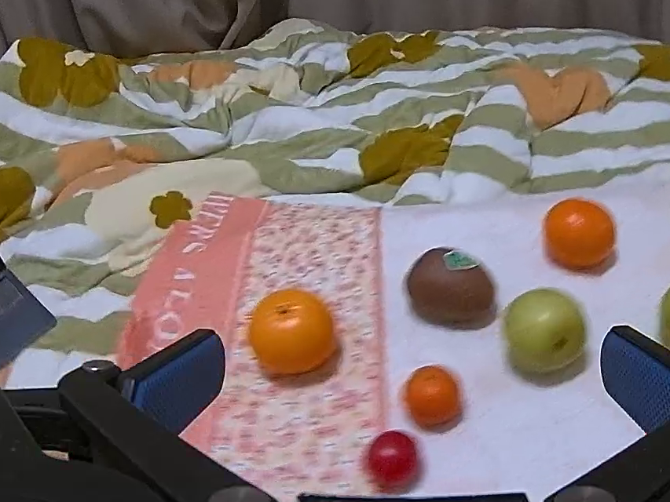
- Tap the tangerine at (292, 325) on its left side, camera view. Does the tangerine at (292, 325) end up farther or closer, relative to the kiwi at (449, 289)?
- closer
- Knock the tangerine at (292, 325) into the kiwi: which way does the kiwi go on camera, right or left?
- right
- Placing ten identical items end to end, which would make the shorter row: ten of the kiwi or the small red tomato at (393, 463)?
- the small red tomato
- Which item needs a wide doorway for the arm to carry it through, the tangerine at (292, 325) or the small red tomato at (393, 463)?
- the tangerine
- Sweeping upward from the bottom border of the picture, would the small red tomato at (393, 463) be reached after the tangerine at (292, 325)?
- no
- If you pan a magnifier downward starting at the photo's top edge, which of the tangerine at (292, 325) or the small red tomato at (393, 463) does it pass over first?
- the tangerine
